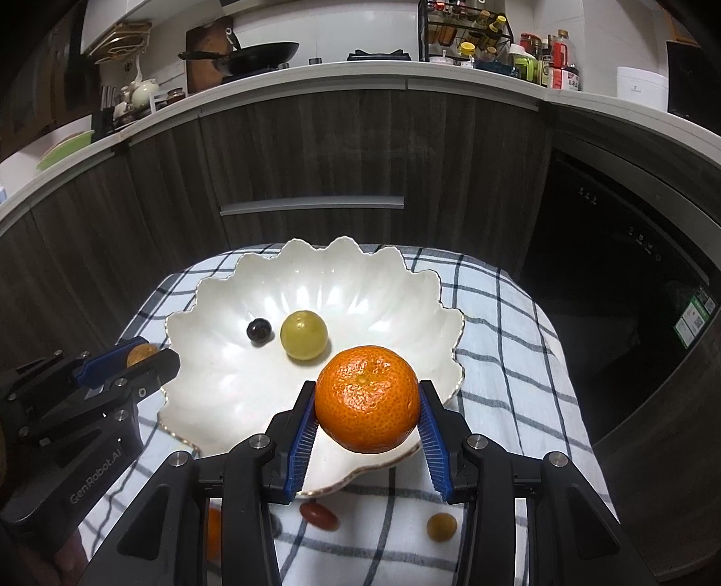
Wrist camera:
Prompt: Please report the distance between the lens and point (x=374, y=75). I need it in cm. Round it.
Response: I'd estimate 54 centimeters.

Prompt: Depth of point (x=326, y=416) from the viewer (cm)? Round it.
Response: Roughly 9 centimeters from the viewpoint.

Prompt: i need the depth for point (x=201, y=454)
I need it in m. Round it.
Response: Approximately 0.15 meters.

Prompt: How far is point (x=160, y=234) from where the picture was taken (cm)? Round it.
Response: I'd say 88 centimeters.

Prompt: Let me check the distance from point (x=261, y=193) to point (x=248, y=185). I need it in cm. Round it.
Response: I'd say 5 centimeters.

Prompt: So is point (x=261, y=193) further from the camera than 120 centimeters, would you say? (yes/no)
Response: No

